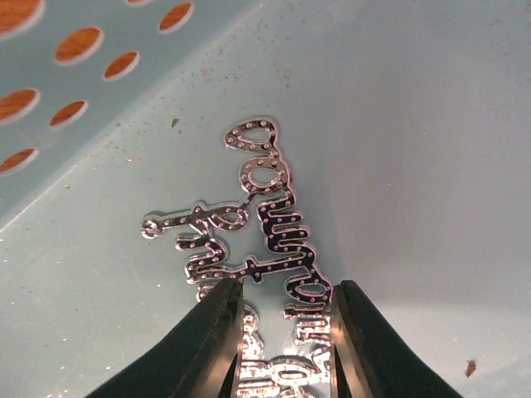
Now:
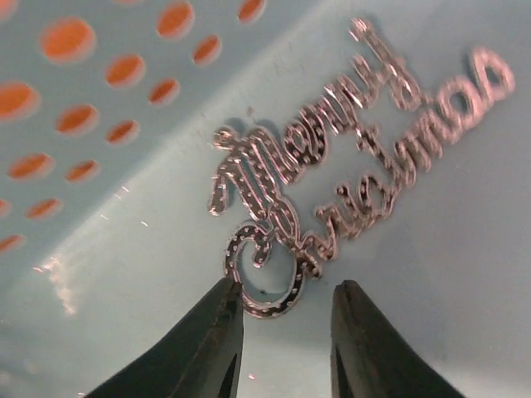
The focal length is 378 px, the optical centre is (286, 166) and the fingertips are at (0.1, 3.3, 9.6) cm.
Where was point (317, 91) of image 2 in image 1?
[253, 107]
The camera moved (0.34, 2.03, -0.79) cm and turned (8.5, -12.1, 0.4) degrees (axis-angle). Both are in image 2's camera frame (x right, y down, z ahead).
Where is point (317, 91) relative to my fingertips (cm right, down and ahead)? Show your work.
In image 1: (253, 107)
Lens distortion: small
With the camera's turn undone = (253, 107) rotated by (-8.5, 12.1, -0.4) degrees = (333, 164)
Disparity in y = 164 - 91 = 73 px
Pixels from centre = 164 - 166 = -2 px
Depth = (focal length * move down - pixels from centre * move ahead) / disparity = (378 * 2.03 - (-2) * (-0.79)) / 73 = (767.34 - 1.58) / 73 = 765.76 / 73 = 10.5 cm
Right of the camera = (x - centre x) * depth / focal length = (317 - 286) * 10.5 / 378 = 0.9 cm
Down from the camera = (y - centre y) * depth / focal length = (91 - 166) * 10.5 / 378 = -2.1 cm
From the fingertips = (right, down, depth) - fingertips = (0.9, -2.1, 10.5) - (0.1, 3.3, 9.6) = (0.8, -5.4, 0.9) cm
Would closing now pinch that exact spot? no
